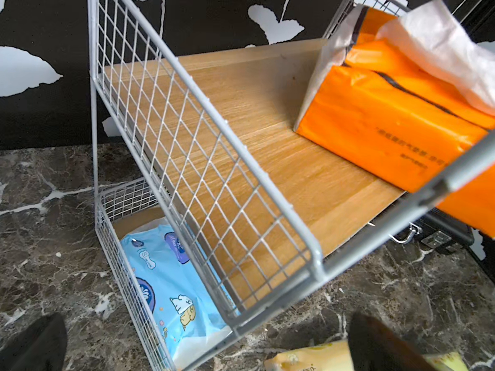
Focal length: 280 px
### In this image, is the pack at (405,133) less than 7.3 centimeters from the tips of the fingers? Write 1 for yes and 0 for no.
0

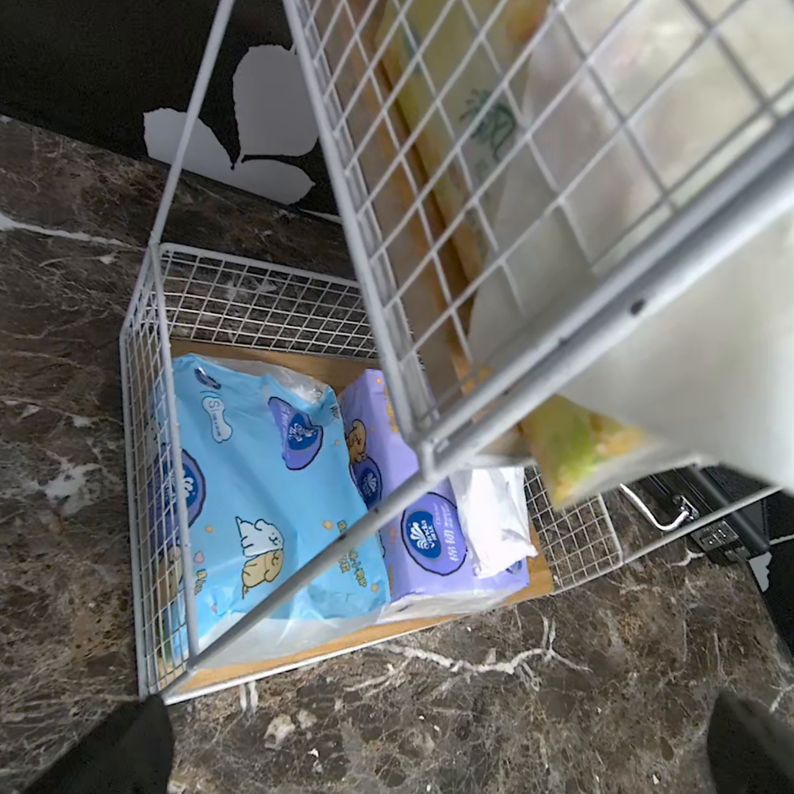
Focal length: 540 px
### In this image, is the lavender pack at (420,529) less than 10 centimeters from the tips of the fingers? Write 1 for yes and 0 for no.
0

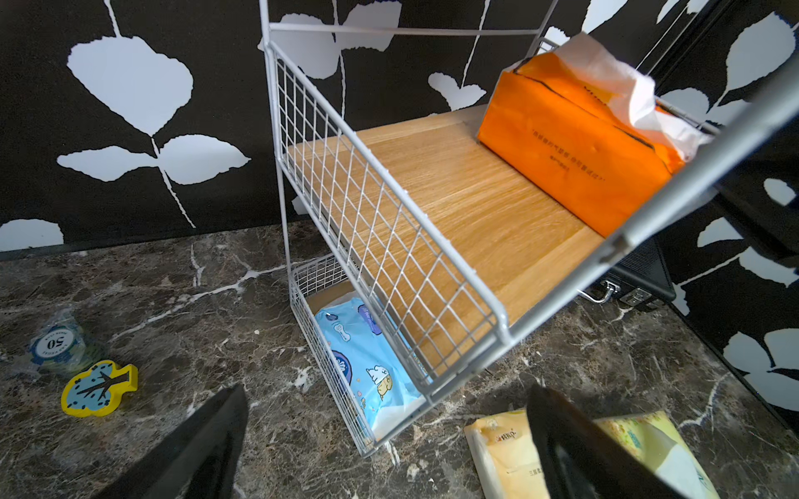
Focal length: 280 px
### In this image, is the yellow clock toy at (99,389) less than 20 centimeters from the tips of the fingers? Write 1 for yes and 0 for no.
0

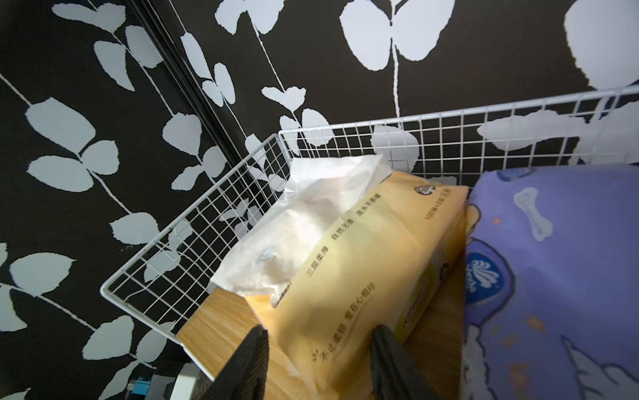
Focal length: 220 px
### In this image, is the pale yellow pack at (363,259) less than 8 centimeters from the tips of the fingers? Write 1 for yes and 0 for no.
1

